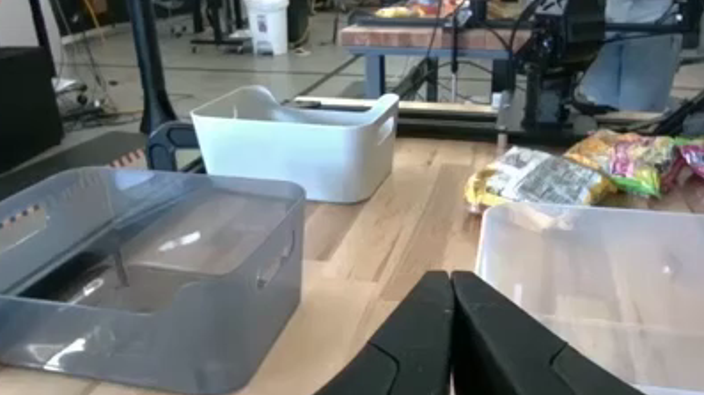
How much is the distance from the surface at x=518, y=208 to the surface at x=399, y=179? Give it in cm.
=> 27.4 cm
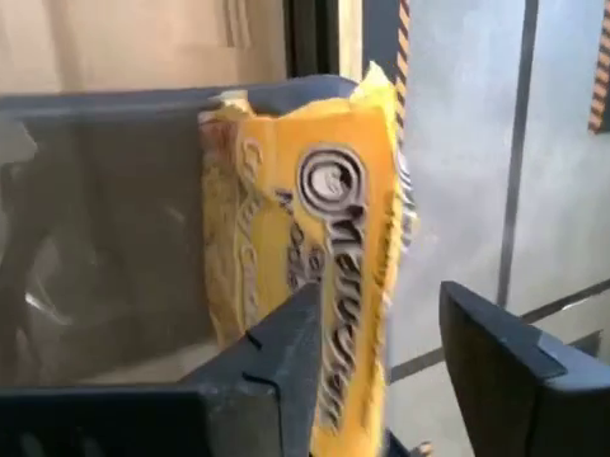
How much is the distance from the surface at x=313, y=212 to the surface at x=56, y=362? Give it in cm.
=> 14.9 cm
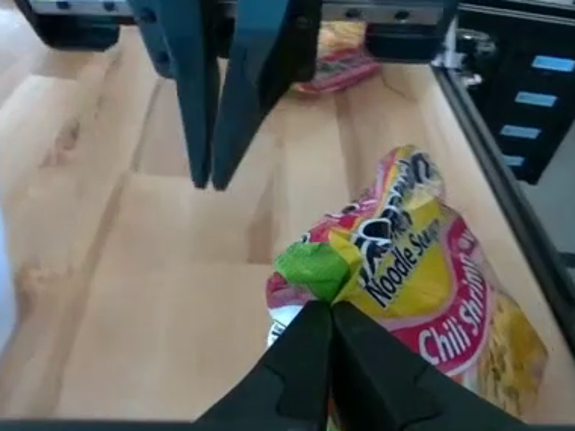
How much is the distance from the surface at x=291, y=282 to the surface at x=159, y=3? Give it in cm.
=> 12.6 cm
